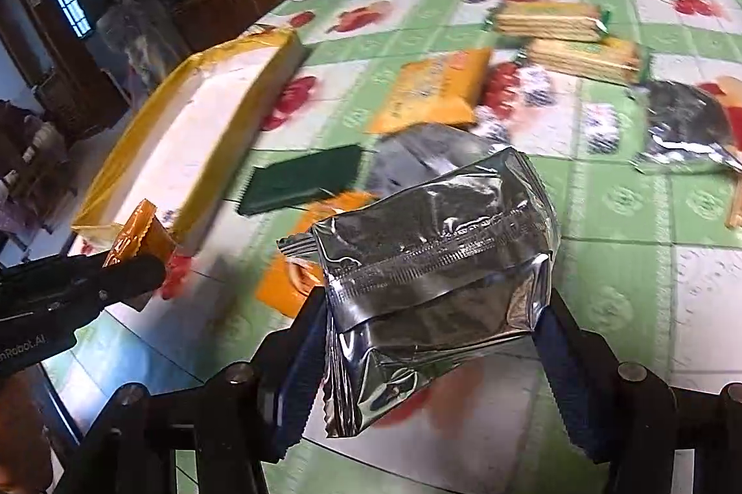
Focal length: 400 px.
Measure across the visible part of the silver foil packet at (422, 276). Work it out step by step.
Actual size ≈ 5.3 cm
Edge pixels: (391, 196), (457, 364)
Apparent size = √((457 − 391)² + (364 − 196)²) = 180 px
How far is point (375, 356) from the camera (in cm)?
10.0
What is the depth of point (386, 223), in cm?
11.5
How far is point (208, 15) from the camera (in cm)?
145.2
